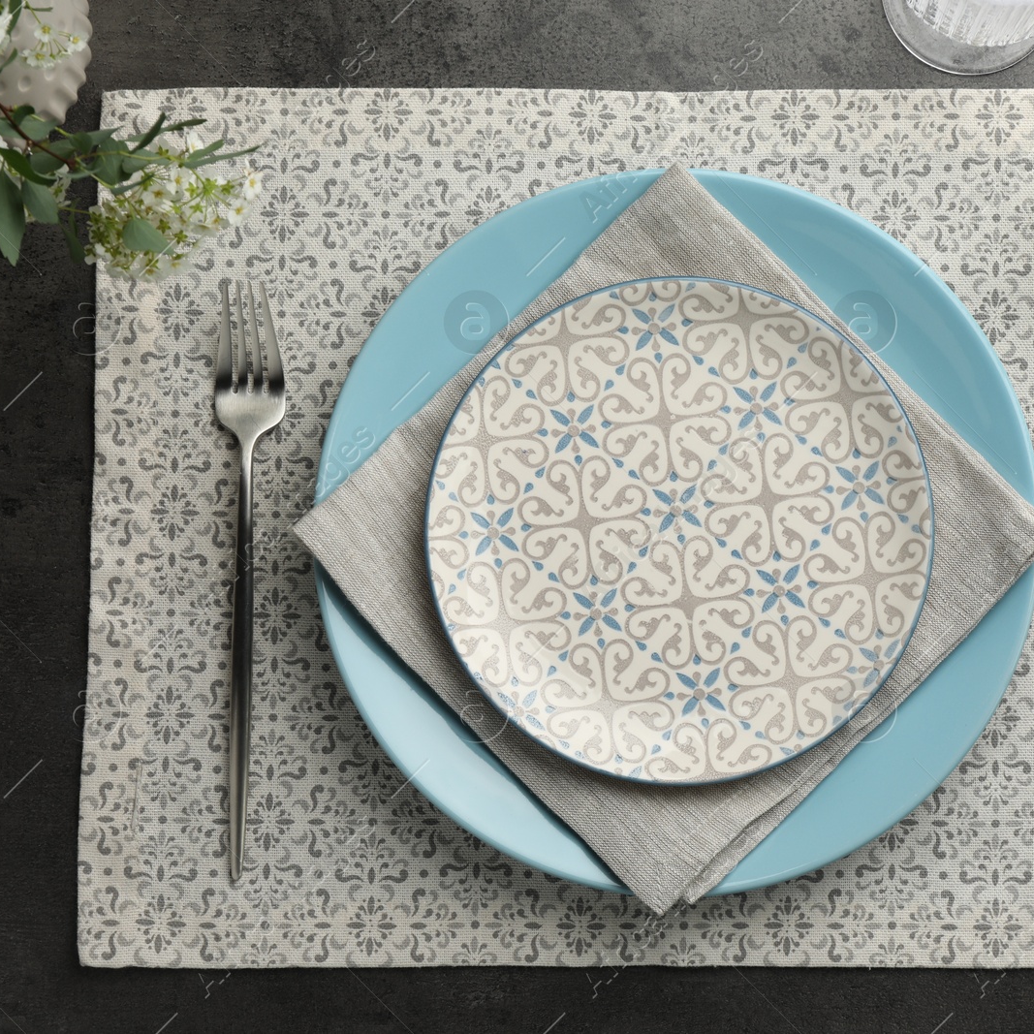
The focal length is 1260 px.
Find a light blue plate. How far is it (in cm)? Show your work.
Position in the image: (861, 299)
Opposite edges: (446, 250), (942, 777)
Span in the image = √((942 - 446)² + (777 - 250)²) = 724 px
True span ≈ 25.3 cm
Distance = focal length × true span / span in the image = 1260 × 25.3 / 724 = 44.0 cm
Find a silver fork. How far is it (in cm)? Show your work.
Position in the image: (246, 423)
Opposite edges: (236, 879), (246, 284)
Span in the image = √((246 - 236)² + (879 - 284)²) = 595 px
True span ≈ 23.2 cm
Distance = focal length × true span / span in the image = 1260 × 23.2 / 595 = 49.1 cm
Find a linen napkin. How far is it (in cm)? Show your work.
Position in the image: (574, 793)
Opposite edges: (300, 526), (995, 600)
Span in the image = √((995 - 300)² + (600 - 526)²) = 699 px
True span ≈ 24.0 cm
Distance = focal length × true span / span in the image = 1260 × 24.0 / 699 = 43.3 cm
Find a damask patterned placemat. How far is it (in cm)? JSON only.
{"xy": [851, 907], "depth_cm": 48.8}
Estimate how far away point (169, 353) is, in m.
0.503
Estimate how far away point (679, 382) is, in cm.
44.0
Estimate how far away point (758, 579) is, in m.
0.434
